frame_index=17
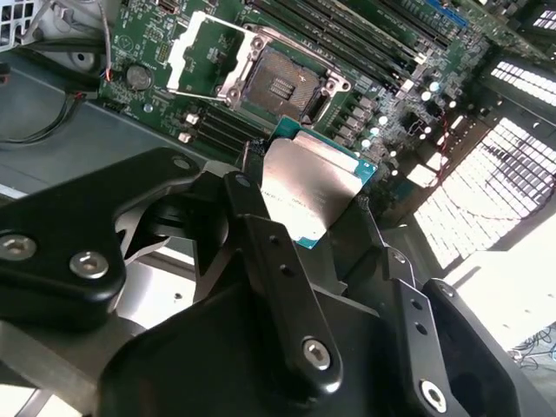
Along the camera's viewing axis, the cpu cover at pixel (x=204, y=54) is 0.287 m out.
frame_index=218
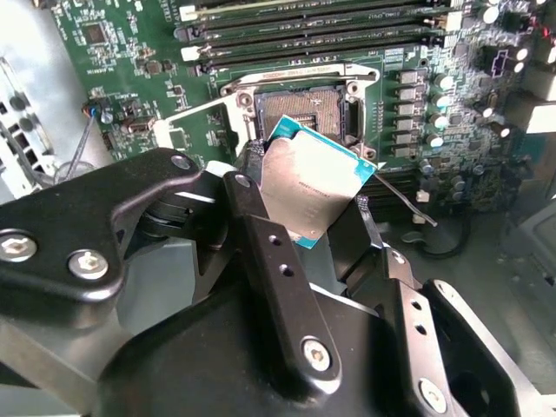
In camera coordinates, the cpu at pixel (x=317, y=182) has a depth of 0.145 m.
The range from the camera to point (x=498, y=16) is 0.198 m.
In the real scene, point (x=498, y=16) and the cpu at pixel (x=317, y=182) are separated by 0.159 m, point to point.
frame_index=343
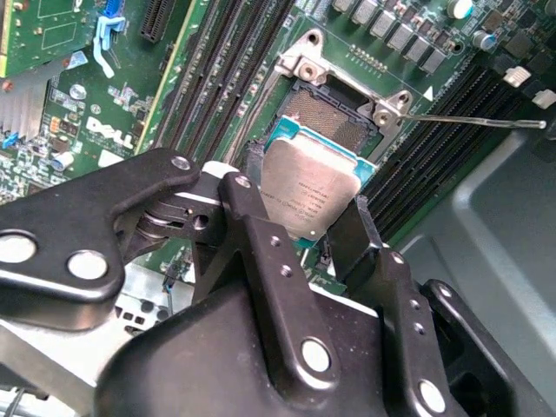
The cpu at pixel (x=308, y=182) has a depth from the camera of 0.143 m.
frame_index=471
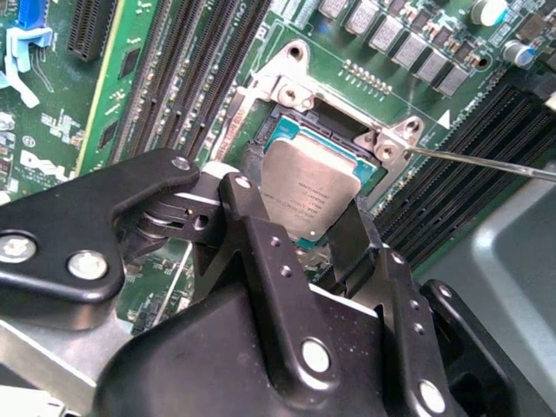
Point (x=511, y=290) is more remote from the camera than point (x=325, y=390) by 0.089 m.
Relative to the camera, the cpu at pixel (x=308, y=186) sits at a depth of 0.145 m.
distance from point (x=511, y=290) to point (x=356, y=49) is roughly 0.119 m
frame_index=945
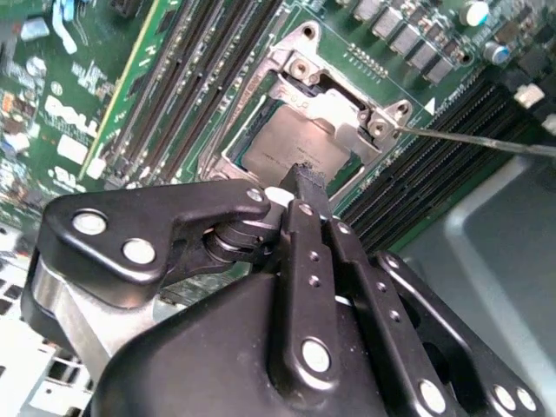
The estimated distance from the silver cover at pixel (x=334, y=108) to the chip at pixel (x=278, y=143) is 0.032 m.
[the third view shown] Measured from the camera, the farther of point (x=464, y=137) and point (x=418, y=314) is point (x=464, y=137).
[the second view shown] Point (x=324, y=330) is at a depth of 0.068 m.
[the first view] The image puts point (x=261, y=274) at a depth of 0.075 m.
